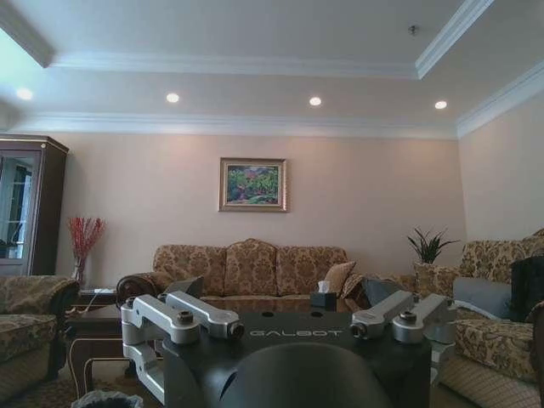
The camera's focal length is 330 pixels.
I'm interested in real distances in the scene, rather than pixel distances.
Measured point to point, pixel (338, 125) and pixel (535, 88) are 1.91 meters apart.
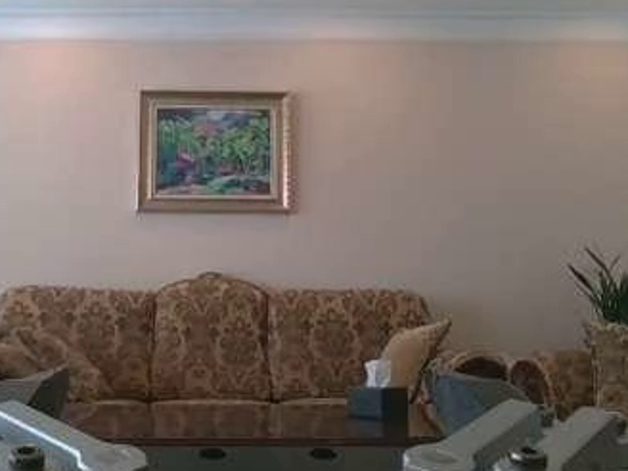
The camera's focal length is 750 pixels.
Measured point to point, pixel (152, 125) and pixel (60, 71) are 0.57 meters apart.
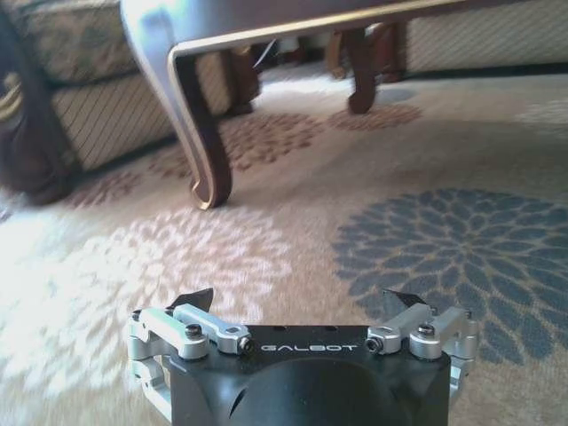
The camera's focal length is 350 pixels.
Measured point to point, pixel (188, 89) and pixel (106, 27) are 0.48 meters apart.
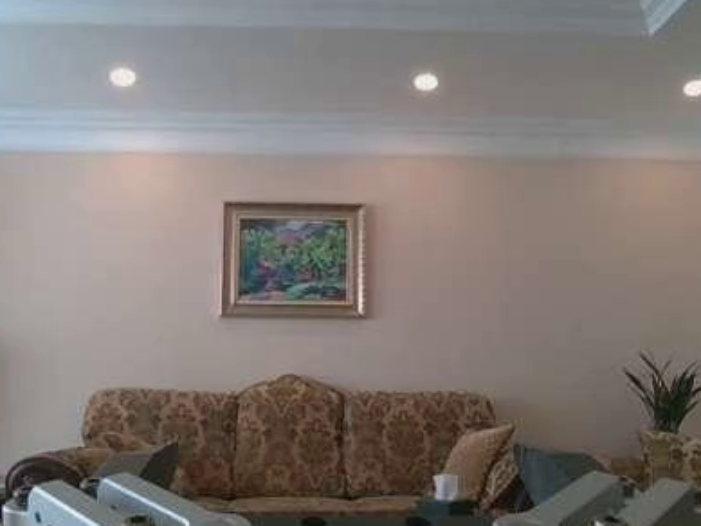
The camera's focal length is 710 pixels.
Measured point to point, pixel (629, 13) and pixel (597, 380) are 1.88 meters apart.
